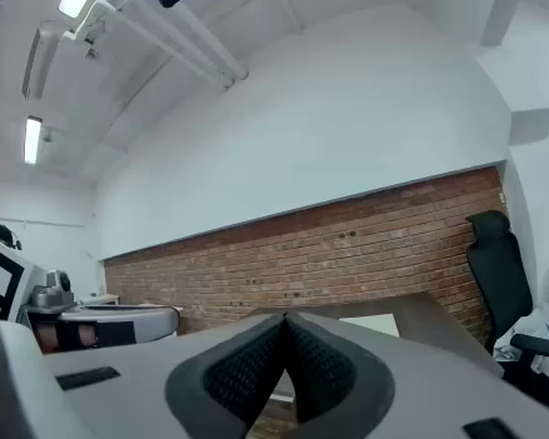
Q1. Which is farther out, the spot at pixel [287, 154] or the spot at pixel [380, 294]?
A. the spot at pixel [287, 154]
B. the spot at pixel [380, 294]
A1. A.

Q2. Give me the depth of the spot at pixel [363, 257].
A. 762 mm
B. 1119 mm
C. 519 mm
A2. B.

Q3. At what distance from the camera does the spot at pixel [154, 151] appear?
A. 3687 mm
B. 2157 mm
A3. B.

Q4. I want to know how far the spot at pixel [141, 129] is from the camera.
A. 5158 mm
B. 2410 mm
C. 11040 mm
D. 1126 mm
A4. B.

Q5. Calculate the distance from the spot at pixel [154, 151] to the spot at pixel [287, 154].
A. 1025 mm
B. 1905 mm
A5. B.

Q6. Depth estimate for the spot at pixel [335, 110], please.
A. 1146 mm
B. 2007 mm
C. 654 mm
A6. A.

